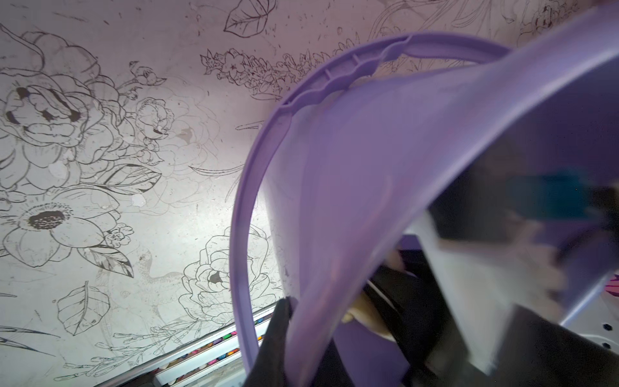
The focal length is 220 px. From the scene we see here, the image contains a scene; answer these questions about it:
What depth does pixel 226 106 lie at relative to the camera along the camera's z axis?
205 millimetres

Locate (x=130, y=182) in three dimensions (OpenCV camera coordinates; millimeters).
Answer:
(-153, -6, 196)

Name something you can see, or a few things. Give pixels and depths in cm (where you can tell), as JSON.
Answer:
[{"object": "wall", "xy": [213, 155], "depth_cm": 21.4}, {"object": "pale yellow cloth", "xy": [365, 315]}]

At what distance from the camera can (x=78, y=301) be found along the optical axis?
211 millimetres

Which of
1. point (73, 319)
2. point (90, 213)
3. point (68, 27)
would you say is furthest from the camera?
point (73, 319)

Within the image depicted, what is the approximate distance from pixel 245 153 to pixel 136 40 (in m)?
0.12

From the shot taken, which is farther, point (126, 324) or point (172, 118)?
point (126, 324)

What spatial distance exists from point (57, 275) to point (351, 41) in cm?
35.5

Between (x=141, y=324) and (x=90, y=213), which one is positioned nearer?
(x=90, y=213)

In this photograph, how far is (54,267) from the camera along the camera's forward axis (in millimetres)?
195

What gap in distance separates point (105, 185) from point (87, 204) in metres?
0.02

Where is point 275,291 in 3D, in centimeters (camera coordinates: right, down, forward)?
(-3.3, 12.8, 29.3)

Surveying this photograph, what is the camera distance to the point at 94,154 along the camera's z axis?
181mm

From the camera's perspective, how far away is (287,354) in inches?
2.51

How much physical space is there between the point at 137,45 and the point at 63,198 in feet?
0.44

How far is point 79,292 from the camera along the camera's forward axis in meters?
0.21

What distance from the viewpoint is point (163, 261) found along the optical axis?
22.9 centimetres

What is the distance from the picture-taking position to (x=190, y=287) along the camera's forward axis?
0.814 ft
